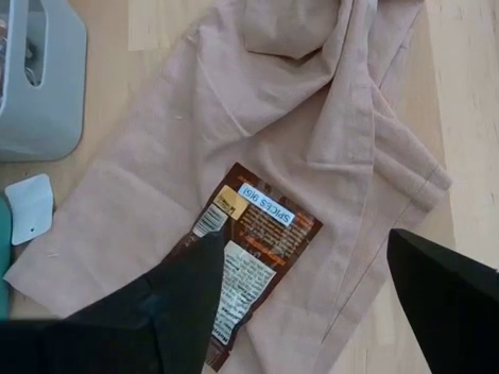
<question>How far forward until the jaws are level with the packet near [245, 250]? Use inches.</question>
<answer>Along the gripper's pointing direction, the packet near [245, 250] lies ahead of the fingertips by 4.4 in.</answer>
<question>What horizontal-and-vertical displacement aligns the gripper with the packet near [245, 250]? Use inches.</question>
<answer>The alignment correction needed for the packet near [245, 250] in the gripper frame is 1.1 in left and 2.6 in down.</answer>
